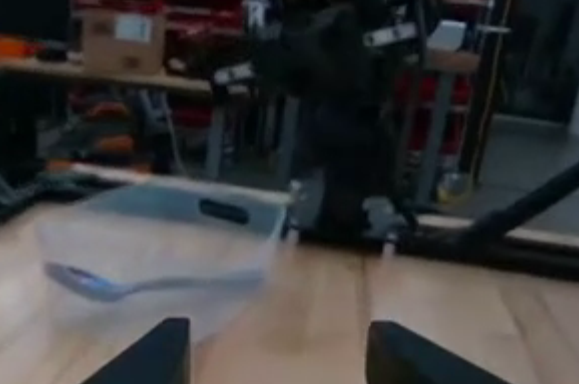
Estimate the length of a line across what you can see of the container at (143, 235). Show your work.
Real size ≈ 22.8 cm
Edges: (41, 257), (272, 265)
Size in pixels = √((272 − 41)² + (265 − 257)²) = 231 px
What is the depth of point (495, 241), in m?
0.740
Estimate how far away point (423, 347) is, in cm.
9.3
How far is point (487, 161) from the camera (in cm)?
433.1
